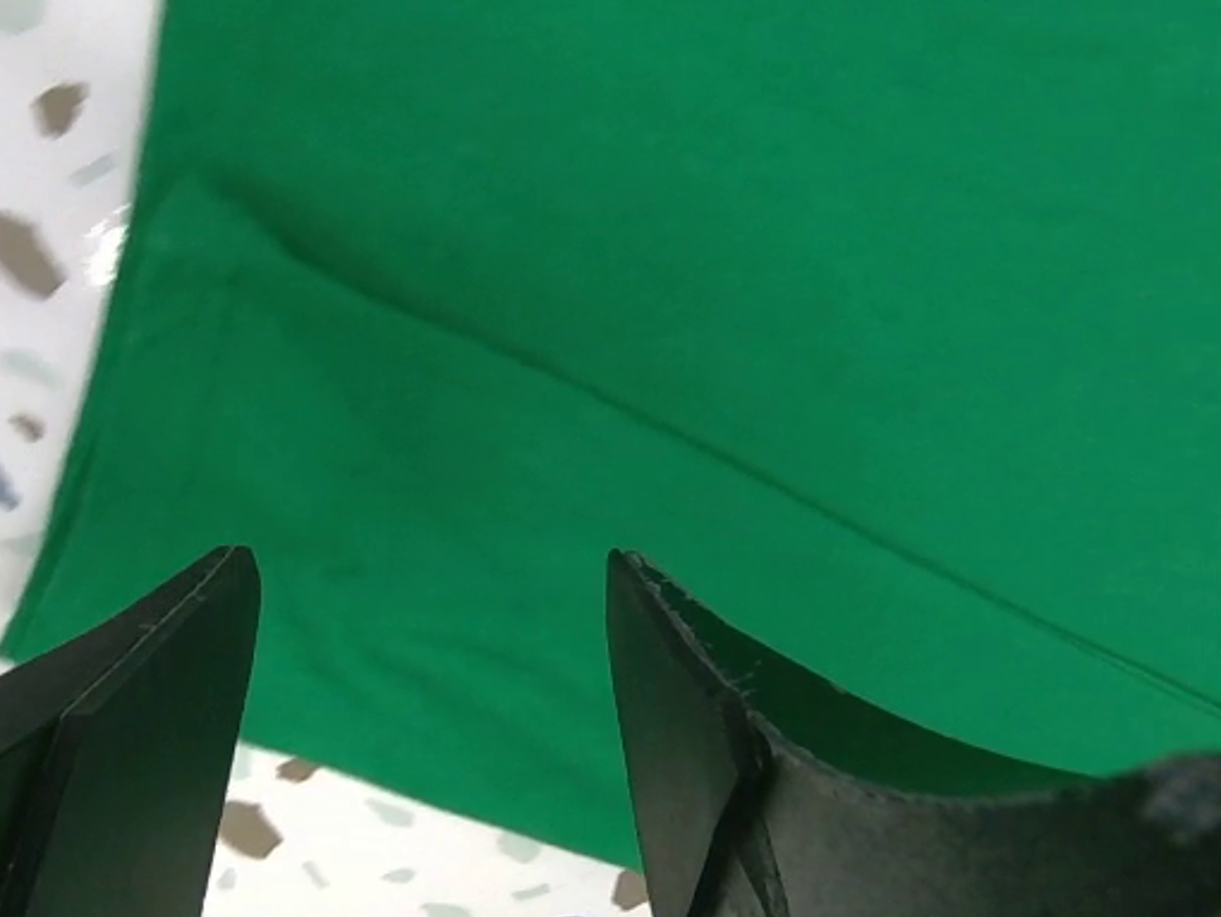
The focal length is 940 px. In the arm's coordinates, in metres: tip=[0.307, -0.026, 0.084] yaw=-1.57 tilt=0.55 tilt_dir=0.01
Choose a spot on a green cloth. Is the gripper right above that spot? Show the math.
Green cloth: pixel (729, 202)
Where the gripper would land: (442, 425)
Offset right in the picture ~ 0.063 m
Offset up in the picture ~ 0.052 m
Picture right, in the arm's axes = (cos(yaw), sin(yaw)) = (cos(-1.57), sin(-1.57)) = (0.001, -1.000)
Picture up, in the arm's axes = (-sin(yaw), cos(yaw)) = (1.000, 0.001)
Move = offset right * picture right + offset up * picture up = 0.063 * (0.001, -1.000) + 0.052 * (1.000, 0.001) = (0.052, -0.063) m
New position = tip + move = (0.307, -0.026) + (0.052, -0.063) = (0.359, -0.089) m
Distance to move = sqrt(0.052**2 + (-0.063)**2) = 0.082 m
Lined up (within 0.02 m)? 0.082 >= 0.02, so no
